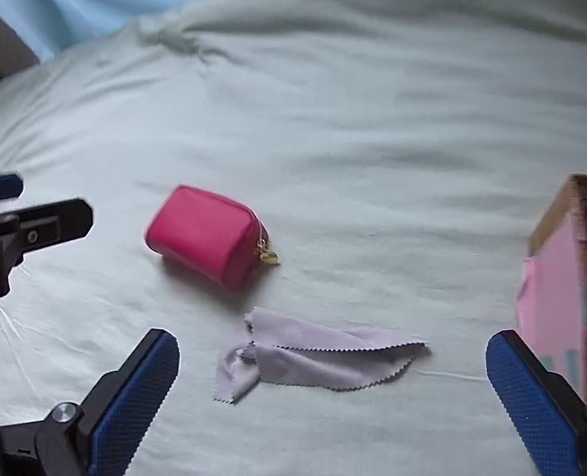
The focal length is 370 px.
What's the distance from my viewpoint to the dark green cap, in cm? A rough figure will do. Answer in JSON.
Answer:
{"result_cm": null}
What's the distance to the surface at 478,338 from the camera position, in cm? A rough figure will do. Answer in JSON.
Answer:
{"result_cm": 23}
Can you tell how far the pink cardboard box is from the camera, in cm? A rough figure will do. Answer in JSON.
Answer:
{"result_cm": 17}
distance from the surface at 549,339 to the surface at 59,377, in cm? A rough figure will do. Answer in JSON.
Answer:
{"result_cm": 42}
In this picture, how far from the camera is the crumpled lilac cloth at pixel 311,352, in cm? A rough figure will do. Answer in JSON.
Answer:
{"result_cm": 25}
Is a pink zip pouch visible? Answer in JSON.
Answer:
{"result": true}
